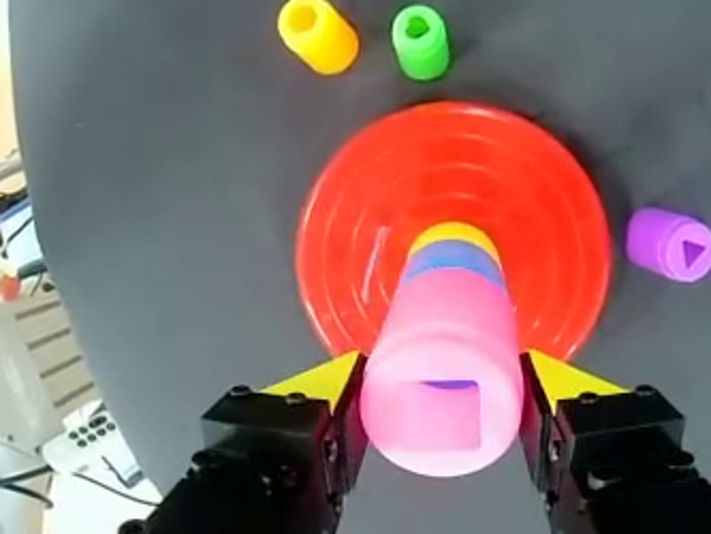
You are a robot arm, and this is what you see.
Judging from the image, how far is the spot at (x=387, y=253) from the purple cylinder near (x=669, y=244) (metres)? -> 0.140 meters
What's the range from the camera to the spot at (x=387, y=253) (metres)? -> 0.229 meters
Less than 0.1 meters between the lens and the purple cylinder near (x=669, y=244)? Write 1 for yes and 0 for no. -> 0
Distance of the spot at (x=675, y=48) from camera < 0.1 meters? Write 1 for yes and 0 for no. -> 0
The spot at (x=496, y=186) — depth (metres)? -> 0.212 meters
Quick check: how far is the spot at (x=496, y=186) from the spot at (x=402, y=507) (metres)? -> 0.230 meters
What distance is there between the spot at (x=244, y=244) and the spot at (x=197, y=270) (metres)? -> 0.041 meters
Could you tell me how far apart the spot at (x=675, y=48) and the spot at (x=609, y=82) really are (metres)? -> 0.053 meters
